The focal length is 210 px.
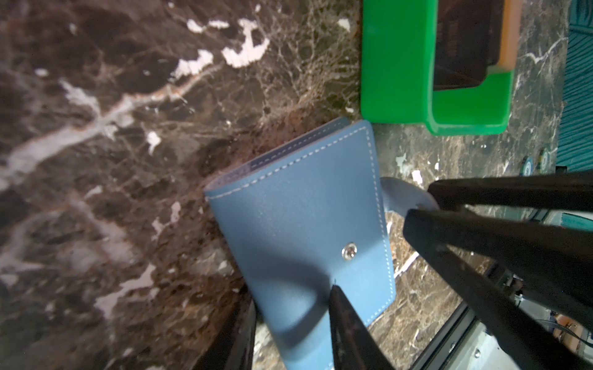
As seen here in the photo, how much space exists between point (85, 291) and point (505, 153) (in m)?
0.373

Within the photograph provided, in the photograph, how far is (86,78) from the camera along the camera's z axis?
6.2 cm

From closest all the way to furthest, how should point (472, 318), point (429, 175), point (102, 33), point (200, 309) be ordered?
point (102, 33)
point (200, 309)
point (429, 175)
point (472, 318)

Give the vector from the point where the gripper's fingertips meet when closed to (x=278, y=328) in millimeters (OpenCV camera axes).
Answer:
(-4, 9, -6)

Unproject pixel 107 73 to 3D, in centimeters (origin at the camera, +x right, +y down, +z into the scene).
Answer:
(-5.7, -3.1, 6.4)

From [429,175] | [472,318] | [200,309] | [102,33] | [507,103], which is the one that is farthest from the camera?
[472,318]

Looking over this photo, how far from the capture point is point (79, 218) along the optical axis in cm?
6.5

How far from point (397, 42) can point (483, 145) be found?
198 millimetres

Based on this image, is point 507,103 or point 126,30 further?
point 507,103

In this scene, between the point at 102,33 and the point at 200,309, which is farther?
the point at 200,309

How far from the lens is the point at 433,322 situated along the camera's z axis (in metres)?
0.199

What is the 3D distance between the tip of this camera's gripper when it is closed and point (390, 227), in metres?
0.091

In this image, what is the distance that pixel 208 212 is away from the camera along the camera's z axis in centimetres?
8.4

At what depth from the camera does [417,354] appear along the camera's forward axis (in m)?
0.190

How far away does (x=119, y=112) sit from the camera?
0.219ft

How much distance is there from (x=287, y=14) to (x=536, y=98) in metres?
0.389

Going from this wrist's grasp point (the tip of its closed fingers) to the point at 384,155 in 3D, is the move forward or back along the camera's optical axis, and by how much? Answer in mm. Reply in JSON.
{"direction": "forward", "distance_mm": 41}

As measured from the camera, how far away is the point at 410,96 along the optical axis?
0.086 metres

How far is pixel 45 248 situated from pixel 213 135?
0.059 m

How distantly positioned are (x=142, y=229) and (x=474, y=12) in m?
0.164

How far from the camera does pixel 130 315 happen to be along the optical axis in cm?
7.4

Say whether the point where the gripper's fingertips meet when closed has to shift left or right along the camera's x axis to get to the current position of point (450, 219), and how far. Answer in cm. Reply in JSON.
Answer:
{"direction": "right", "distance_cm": 6.0}

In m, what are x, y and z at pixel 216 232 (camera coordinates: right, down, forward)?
(-0.031, 0.021, 0.086)

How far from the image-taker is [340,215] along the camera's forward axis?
91mm

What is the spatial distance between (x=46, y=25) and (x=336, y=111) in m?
0.107

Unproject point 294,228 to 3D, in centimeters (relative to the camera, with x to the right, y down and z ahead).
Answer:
(0.2, 1.8, 8.2)
